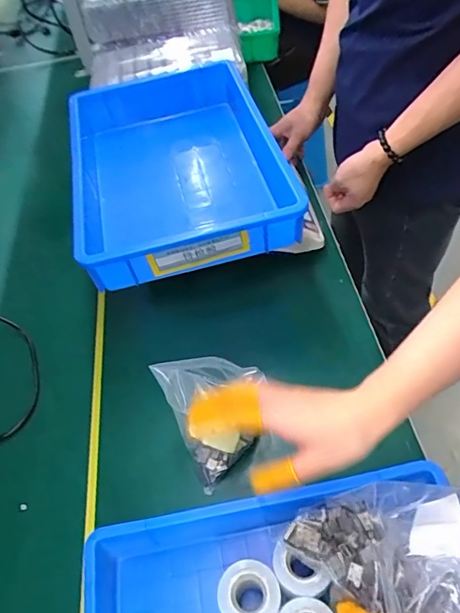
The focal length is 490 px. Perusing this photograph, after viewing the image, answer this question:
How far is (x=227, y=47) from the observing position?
0.949 m

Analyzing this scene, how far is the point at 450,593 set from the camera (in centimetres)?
36.8

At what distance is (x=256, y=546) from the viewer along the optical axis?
533 mm

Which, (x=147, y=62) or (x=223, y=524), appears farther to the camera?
(x=147, y=62)

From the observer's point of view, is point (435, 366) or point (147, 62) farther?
point (147, 62)

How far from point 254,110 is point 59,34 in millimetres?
1002

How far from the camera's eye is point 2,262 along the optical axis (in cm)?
85.7

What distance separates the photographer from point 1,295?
790 millimetres

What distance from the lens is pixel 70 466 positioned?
62.1cm

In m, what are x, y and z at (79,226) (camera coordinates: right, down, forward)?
(-0.193, -0.103, 0.624)

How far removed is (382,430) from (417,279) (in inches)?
26.44

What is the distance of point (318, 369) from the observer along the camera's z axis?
726 mm

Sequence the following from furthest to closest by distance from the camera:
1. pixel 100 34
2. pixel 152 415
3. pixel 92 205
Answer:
pixel 100 34, pixel 92 205, pixel 152 415

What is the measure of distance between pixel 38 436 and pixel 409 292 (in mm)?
760

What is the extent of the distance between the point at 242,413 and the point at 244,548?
0.683ft

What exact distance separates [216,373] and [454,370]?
0.260 m

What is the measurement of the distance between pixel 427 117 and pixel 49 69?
1201 millimetres

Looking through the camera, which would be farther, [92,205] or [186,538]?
[92,205]

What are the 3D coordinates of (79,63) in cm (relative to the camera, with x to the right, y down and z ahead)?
(-43.7, -70.6, 141.5)

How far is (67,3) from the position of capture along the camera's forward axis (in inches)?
60.33

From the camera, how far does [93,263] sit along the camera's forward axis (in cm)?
58.2

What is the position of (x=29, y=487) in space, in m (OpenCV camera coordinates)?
(-0.243, 0.220, 0.590)

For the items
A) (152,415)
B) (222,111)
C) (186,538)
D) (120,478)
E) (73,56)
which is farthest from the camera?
(73,56)
